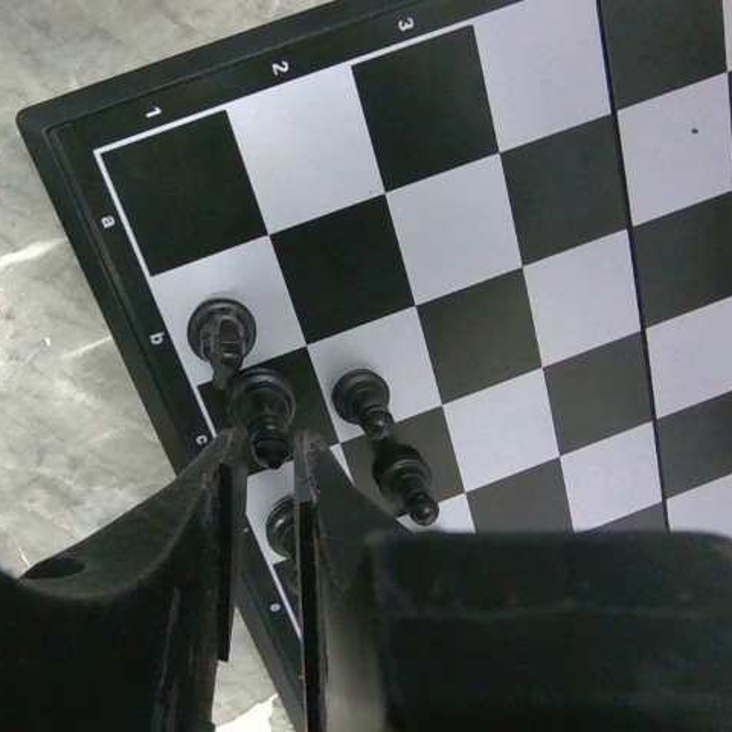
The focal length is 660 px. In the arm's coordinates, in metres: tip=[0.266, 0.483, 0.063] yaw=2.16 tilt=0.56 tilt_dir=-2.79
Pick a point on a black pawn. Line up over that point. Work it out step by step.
Black pawn: at (223, 324)
Spot straight below the gripper: (260, 405)
Gap right in the picture ≈ -0.009 m
Gap up in the picture ≈ 0.021 m
Picture right, in the arm's axes = (cos(yaw), sin(yaw)) = (cos(2.16), sin(2.16)) = (-0.556, 0.831)
Picture up, in the arm's axes = (-sin(yaw), cos(yaw)) = (-0.831, -0.556)
Move = gap right · picture right + gap up · picture up = -0.009 · (-0.556, 0.831) + 0.021 · (-0.831, -0.556) = (-0.012, -0.019) m
Goal = tip + move = (0.266, 0.483) + (-0.012, -0.019) = (0.254, 0.464) m
Distance to move = √((-0.012)² + (-0.019)²) = 0.022 m
Lined up already (within 0.02 m)? 0.022 ≥ 0.02, so no
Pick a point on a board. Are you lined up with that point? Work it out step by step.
Board: at (510, 197)
Spot straight below the gripper: (260, 405)
Gap right in the picture ≈ 0.069 m
Gap up in the picture ≈ 0.050 m
Picture right, in the arm's axes = (cos(yaw), sin(yaw)) = (cos(2.16), sin(2.16)) = (-0.556, 0.831)
Picture up, in the arm's axes = (-sin(yaw), cos(yaw)) = (-0.831, -0.556)
Move = gap right · picture right + gap up · picture up = 0.069 · (-0.556, 0.831) + 0.050 · (-0.831, -0.556) = (-0.080, 0.030) m
Goal = tip + move = (0.266, 0.483) + (-0.080, 0.030) = (0.186, 0.513) m
Distance to move = √((-0.080)² + 0.030²) = 0.085 m
Lined up (within 0.02 m)? 0.085 ≥ 0.02, so no
